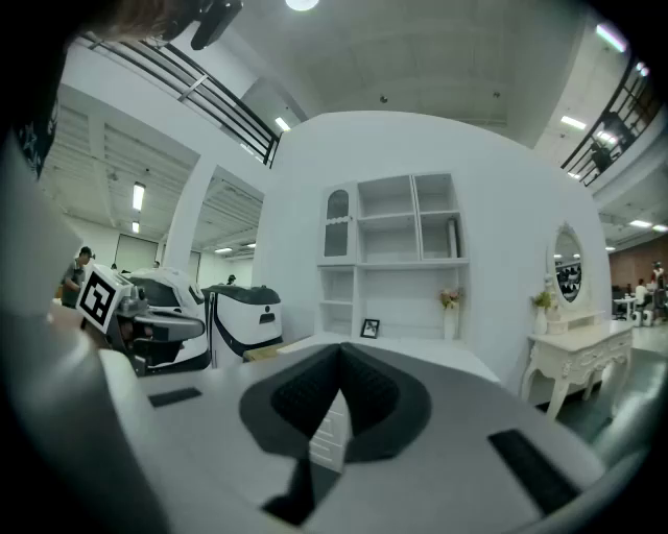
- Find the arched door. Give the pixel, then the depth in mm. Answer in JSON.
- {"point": [337, 221], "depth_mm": 1130}
